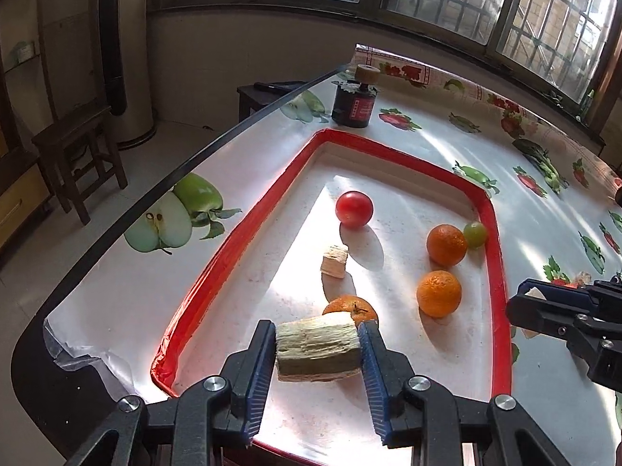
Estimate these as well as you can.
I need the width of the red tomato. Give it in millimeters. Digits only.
32
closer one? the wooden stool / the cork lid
cork lid
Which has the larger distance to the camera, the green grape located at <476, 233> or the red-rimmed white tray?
green grape
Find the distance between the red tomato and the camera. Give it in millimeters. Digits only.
236
